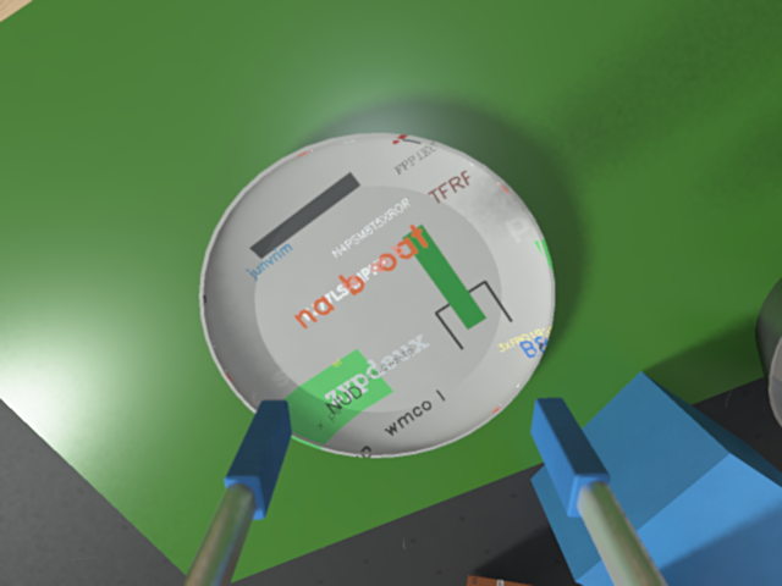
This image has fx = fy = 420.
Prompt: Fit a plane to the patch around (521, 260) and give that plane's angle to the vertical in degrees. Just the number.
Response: 67

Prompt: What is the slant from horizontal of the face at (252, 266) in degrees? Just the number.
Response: 18

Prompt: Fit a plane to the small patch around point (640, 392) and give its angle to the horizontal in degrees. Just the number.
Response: 90

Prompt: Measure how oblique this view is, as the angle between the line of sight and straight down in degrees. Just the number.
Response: 22

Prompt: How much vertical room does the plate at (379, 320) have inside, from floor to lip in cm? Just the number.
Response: 1

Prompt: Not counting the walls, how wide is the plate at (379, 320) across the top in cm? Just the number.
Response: 14

